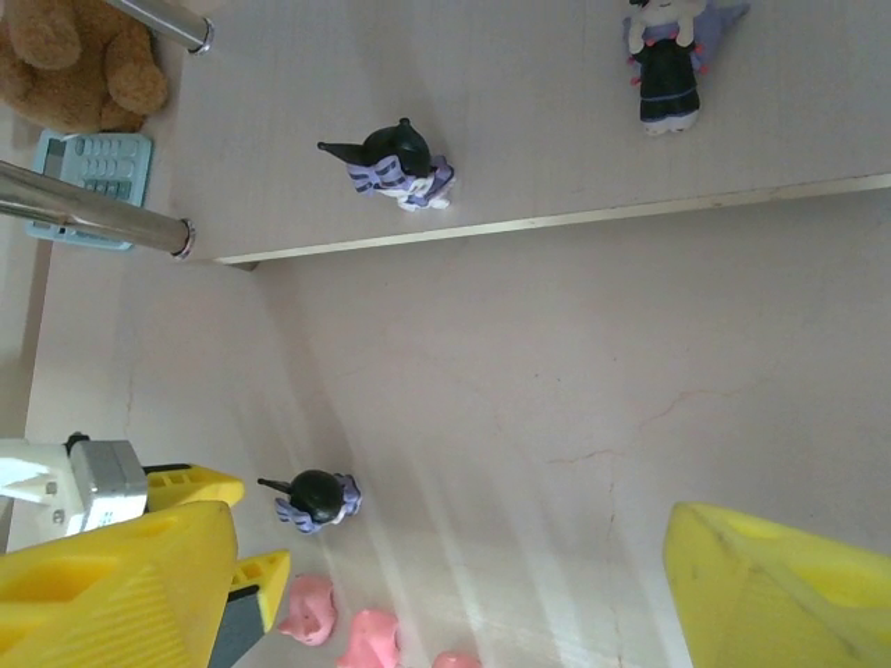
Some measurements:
Prompt: Which statement about distance from the camera is true: the white-faced dark figurine at pixel x=675, y=35 is nearer or the silver shelf leg at pixel x=32, y=195 is nearer?
Options: the white-faced dark figurine is nearer | the silver shelf leg is nearer
Response: the white-faced dark figurine is nearer

Prompt: If the image were wrongly displayed as its mirror image, which way would one look from the white-faced dark figurine at pixel x=675, y=35 to find the silver shelf leg at pixel x=32, y=195, left or right?
Options: right | left
Response: right

Prompt: Name the side of the white-faced dark figurine at pixel x=675, y=35 where the silver shelf leg at pixel x=32, y=195 is, left or right.
Options: left | right
Response: left

Prompt: Comparing closeness to the camera, which of these claims is a mistake: the silver shelf leg at pixel x=32, y=195 is nearer or the white-faced dark figurine at pixel x=675, y=35 is nearer?
Options: the white-faced dark figurine is nearer | the silver shelf leg is nearer
Response: the silver shelf leg is nearer

